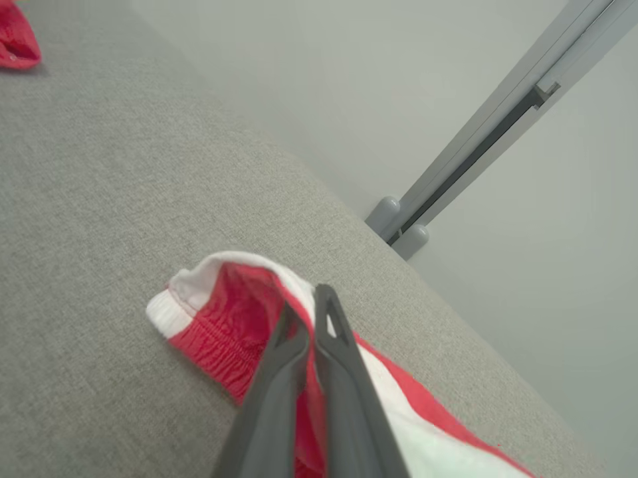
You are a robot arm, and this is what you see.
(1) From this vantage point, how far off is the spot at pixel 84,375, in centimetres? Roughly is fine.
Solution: 12
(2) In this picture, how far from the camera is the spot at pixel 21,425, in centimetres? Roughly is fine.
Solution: 10
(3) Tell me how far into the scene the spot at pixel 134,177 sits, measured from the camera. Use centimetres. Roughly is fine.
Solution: 20
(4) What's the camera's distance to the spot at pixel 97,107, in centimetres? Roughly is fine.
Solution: 22
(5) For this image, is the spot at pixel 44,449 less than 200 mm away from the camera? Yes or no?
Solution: yes
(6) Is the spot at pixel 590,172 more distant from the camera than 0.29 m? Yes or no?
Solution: yes
